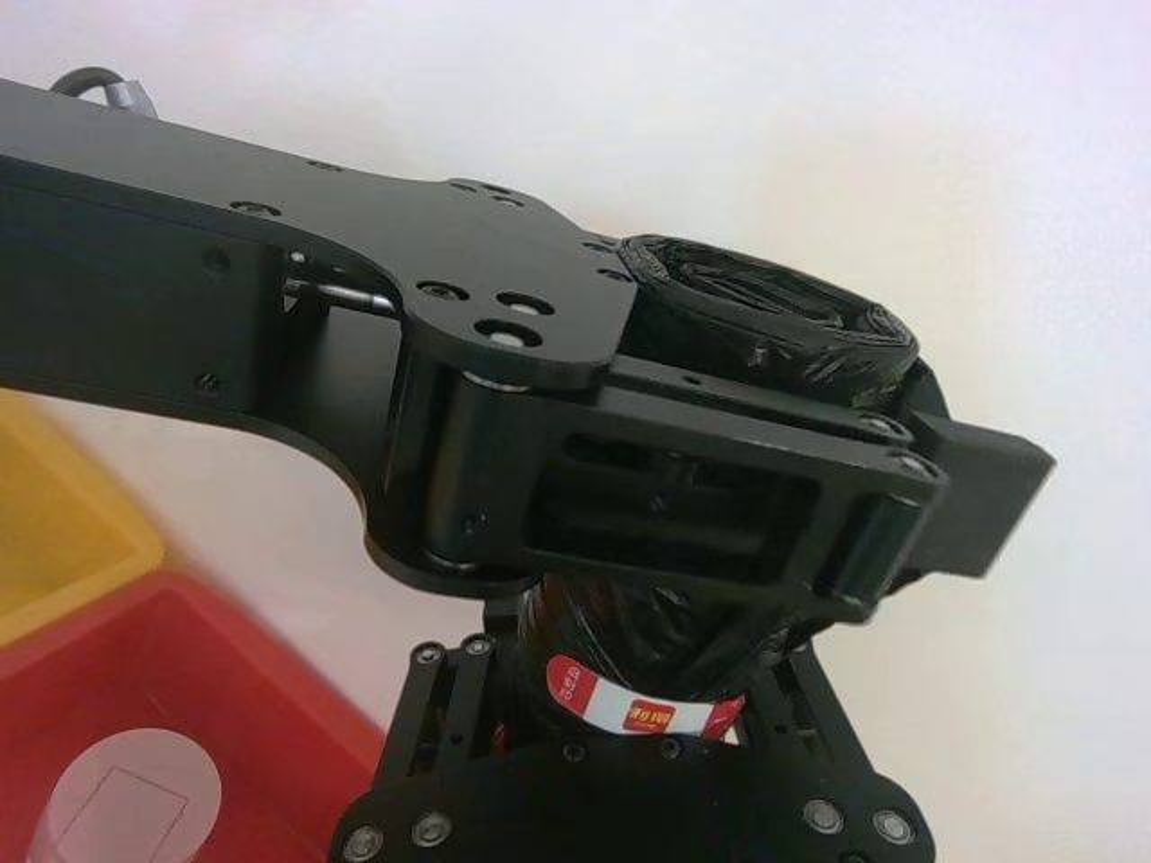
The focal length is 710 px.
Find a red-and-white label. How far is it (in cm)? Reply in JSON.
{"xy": [601, 702], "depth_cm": 11.4}
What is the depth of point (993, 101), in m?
0.185
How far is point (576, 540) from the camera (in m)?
0.082
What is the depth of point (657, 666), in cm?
10.9
